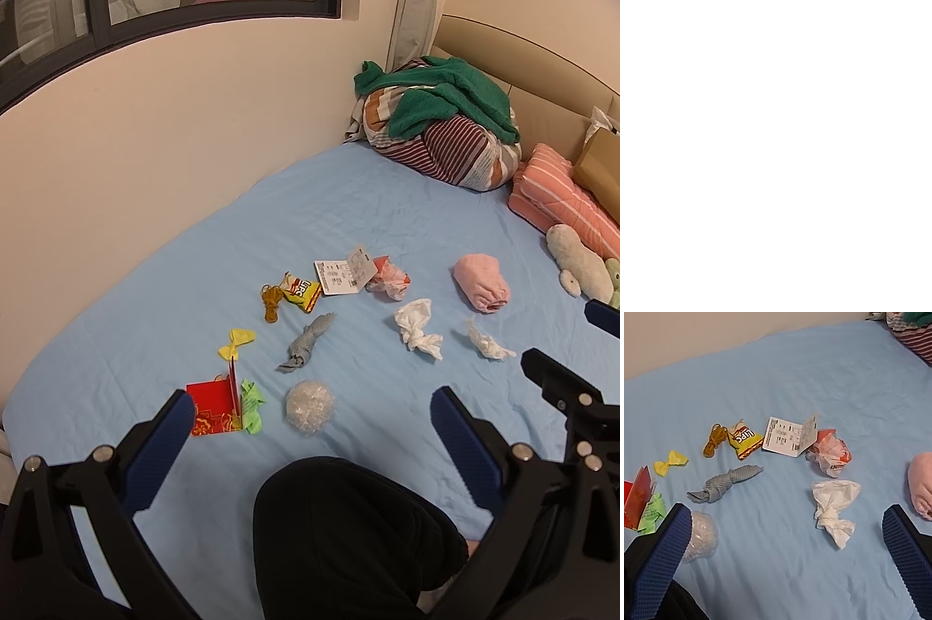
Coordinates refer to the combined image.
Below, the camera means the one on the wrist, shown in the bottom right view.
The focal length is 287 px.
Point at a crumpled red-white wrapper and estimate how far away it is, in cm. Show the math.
Location: (829, 453)
Edges: (817, 439), (843, 467)
Size in the image = √((843 - 817)² + (467 - 439)²) = 38 px
Real size ≈ 6.7 cm
Depth = focal length × real size / size in the image = 287 × 6.7 / 38 = 50.6 cm
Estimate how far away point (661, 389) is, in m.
0.671
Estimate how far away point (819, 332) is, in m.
0.896
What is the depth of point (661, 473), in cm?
50.4
